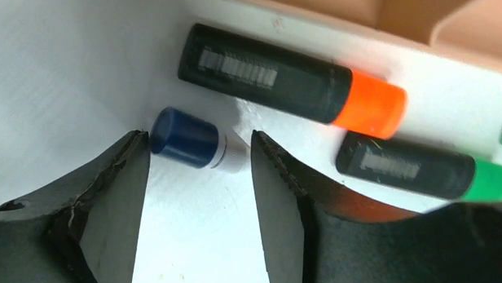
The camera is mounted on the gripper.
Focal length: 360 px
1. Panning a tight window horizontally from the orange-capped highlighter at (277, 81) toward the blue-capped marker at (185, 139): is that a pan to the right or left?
left
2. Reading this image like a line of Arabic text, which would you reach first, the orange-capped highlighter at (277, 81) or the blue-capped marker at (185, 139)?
the orange-capped highlighter
